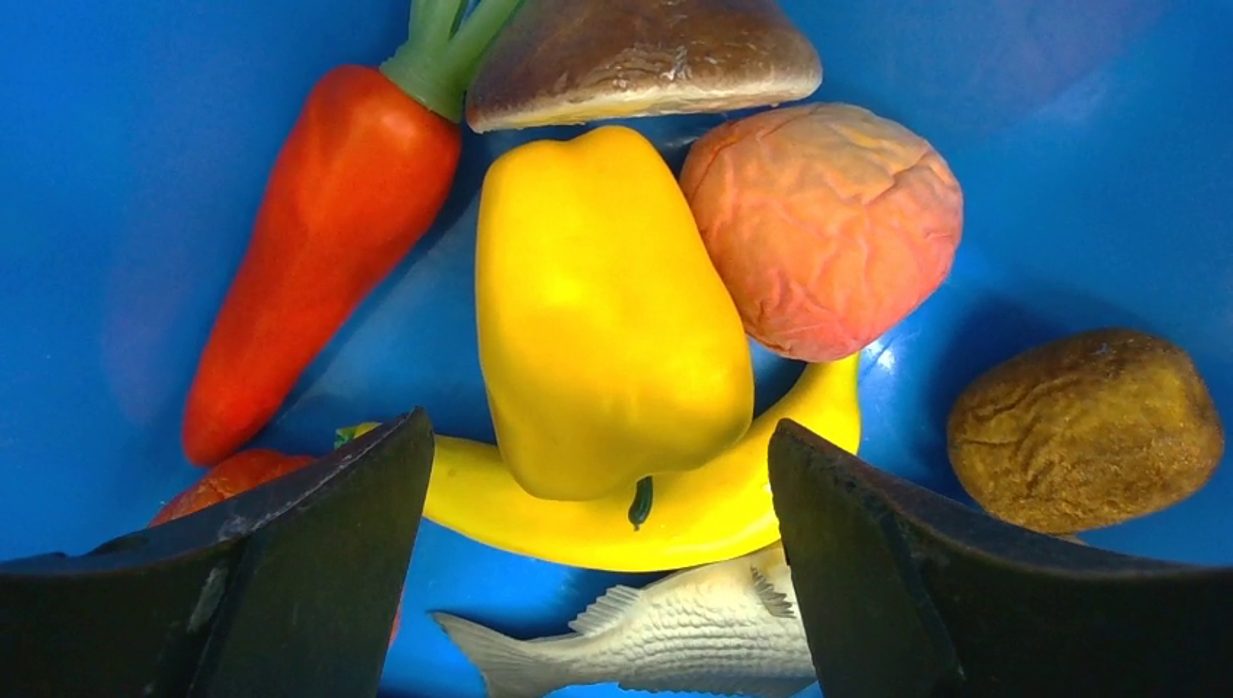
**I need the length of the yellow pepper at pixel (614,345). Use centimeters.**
7.8 centimeters.

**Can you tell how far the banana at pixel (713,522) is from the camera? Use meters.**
0.181 meters.

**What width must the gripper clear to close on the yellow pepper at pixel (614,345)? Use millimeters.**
55 millimeters.

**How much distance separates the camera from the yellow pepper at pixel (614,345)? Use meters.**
0.134 meters.

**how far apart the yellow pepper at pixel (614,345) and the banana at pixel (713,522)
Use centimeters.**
7.5 centimeters.

